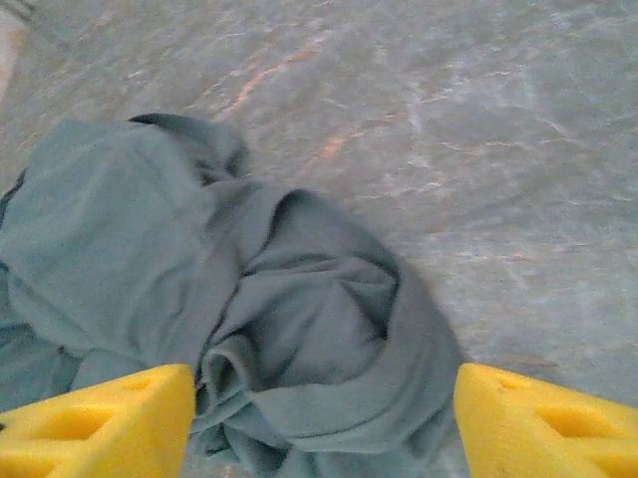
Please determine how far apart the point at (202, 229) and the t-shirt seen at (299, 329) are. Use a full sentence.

distance from the point at (202, 229) to the t-shirt seen at (299, 329) is roughly 101 millimetres

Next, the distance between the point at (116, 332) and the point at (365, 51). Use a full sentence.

In the real scene, the point at (116, 332) and the point at (365, 51) are separated by 269 millimetres, point to point.

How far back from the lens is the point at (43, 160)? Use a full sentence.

Relative to the camera, the point at (43, 160) sits at a depth of 327 millimetres.

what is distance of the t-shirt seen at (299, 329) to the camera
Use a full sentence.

Looking through the camera, the t-shirt seen at (299, 329) is about 212 millimetres away.

